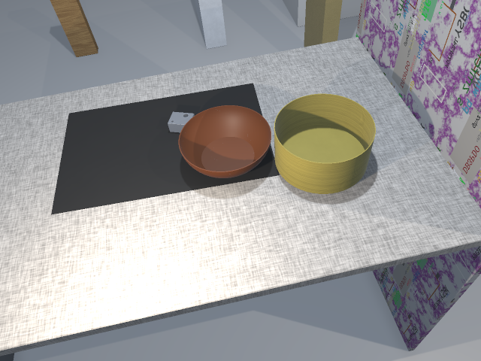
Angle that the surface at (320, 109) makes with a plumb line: 0°
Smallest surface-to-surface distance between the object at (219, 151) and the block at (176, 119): 0.037 meters
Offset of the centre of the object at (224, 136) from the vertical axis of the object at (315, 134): 0.237 meters
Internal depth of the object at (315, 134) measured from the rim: 0.106 meters
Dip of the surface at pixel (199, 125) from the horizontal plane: 63°
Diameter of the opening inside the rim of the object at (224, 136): 0.226 meters
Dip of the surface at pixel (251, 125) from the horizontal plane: 56°
